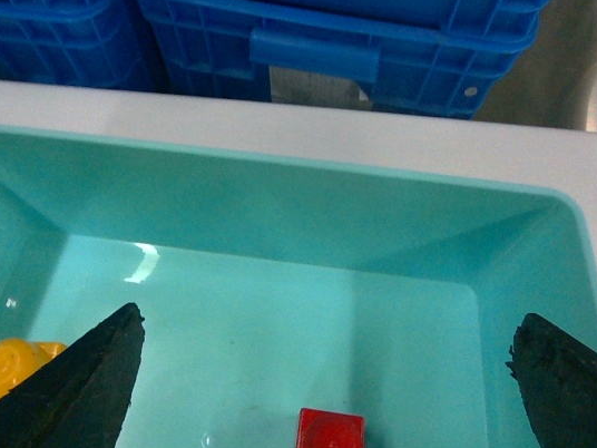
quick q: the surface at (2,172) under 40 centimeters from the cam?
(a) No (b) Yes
(b) Yes
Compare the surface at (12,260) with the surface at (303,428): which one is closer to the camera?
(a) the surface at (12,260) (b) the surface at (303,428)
(b) the surface at (303,428)
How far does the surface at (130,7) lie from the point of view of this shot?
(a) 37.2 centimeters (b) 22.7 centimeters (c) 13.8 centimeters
(a) 37.2 centimeters
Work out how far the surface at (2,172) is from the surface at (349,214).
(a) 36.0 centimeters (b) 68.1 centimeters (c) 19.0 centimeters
(c) 19.0 centimeters
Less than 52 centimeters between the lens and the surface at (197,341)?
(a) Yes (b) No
(a) Yes
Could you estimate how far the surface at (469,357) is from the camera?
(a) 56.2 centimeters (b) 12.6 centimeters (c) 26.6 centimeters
(c) 26.6 centimeters
